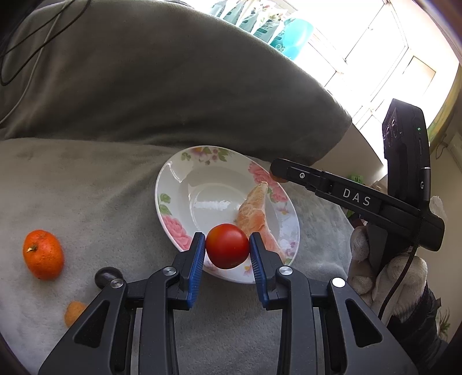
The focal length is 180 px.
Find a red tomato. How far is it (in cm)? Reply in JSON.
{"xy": [227, 244], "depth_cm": 11.0}
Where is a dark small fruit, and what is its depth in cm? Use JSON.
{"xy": [104, 275], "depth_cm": 9.8}
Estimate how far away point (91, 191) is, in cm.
14.4
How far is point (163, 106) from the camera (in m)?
0.216
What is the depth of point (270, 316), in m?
0.149
